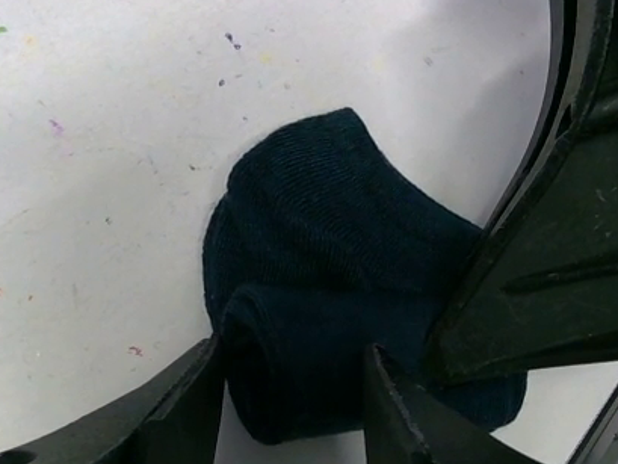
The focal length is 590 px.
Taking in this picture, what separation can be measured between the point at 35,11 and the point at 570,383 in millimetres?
213

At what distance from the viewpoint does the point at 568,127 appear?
144 millimetres

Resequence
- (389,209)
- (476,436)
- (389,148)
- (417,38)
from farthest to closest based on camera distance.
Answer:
(417,38), (389,148), (389,209), (476,436)

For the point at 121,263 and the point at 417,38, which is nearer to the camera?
the point at 121,263

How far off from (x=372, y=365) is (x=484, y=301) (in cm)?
4.6

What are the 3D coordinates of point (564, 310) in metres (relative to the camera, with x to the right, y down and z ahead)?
(0.066, 0.020, 0.151)

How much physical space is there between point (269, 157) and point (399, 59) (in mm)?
78

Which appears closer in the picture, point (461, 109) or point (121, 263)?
point (121, 263)

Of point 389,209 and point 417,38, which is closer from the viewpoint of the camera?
point 389,209

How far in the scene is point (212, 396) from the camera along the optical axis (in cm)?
12.7

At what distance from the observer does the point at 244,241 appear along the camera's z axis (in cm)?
17.2

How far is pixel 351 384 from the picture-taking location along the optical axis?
0.505 feet

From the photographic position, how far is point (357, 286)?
0.18 metres

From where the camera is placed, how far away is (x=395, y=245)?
18.3 centimetres

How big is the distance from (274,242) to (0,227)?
7.3cm

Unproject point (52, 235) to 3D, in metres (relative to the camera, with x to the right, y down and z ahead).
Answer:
(-0.068, 0.001, 0.158)

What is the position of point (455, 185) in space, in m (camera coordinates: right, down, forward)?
(0.053, -0.017, 0.216)

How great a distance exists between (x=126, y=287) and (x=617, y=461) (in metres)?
0.18

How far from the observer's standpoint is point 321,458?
0.547ft

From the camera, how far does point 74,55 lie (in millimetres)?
176

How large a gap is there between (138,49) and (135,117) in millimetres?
23

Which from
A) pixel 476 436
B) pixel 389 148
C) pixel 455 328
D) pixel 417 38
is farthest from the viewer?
pixel 417 38

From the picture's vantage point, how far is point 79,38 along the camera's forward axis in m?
0.18
